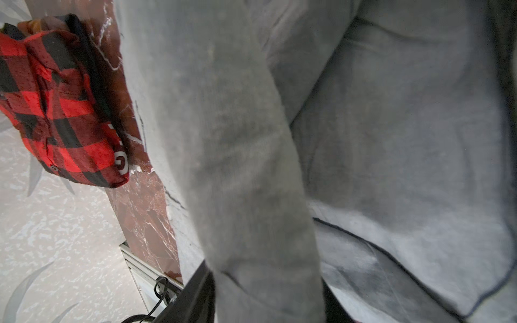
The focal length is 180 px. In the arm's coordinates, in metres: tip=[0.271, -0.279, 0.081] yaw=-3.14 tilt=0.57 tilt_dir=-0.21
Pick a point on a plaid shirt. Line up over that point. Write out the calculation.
Plaid shirt: pixel (47, 101)
Where the gripper would land: (289, 216)
Offset right in the image ≈ -0.352 m
Offset up in the image ≈ 0.066 m
Image right, in the arm's axes = (cos(yaw), sin(yaw)) = (cos(-3.14), sin(-3.14)) = (-1.000, -0.002)
Image up, in the arm's axes = (-sin(yaw), cos(yaw)) = (0.002, -1.000)
Move = offset right · image right + offset up · image up = -0.352 · (-1.000, -0.002) + 0.066 · (0.002, -1.000) = (0.352, -0.065) m
Target = tip + move = (0.271, -0.279) + (0.352, -0.065) = (0.623, -0.344) m
Distance to move = √(0.352² + (-0.065)²) = 0.358 m
Already lined up (within 0.02 m)? 0.358 ≥ 0.02, so no
